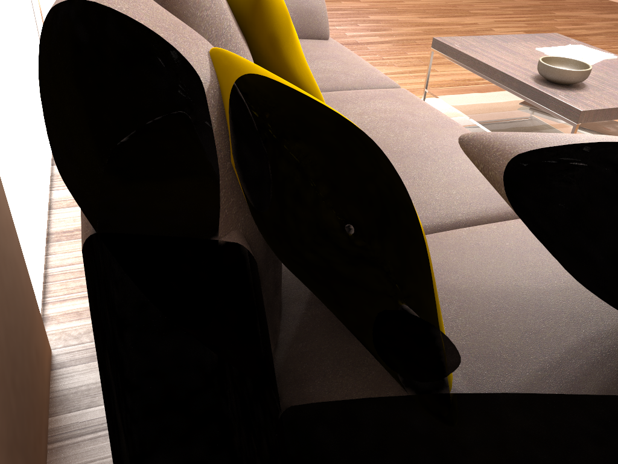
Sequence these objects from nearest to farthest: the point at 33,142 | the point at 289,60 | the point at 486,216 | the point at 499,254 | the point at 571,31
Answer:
the point at 499,254 → the point at 486,216 → the point at 289,60 → the point at 33,142 → the point at 571,31

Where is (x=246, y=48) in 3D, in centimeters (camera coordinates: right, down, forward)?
(-19, -55, 160)

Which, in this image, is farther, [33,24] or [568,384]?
[33,24]

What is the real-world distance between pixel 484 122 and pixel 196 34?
2.00 meters

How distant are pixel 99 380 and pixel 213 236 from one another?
0.93 m

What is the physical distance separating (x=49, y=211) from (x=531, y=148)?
2.03 m

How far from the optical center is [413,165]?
5.10 ft

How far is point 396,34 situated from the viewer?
529cm

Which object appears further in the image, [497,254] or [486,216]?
[486,216]

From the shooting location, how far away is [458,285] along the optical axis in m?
1.09

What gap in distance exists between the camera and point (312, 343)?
0.97m

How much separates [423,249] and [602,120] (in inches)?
63.1

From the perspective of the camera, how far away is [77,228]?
7.21 ft

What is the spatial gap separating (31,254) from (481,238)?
4.70 ft

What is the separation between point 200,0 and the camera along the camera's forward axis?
1317 mm

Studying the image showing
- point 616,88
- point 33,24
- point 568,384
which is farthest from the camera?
point 33,24

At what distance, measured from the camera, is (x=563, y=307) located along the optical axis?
104cm

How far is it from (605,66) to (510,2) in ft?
17.0

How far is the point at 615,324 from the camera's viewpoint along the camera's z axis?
1.00 m

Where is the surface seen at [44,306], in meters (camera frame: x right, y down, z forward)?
(-0.89, 0.25, 1.80)

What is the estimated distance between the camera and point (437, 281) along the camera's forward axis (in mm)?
1108

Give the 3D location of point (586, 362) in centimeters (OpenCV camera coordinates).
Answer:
(48, 22, 92)

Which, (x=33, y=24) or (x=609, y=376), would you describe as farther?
(x=33, y=24)
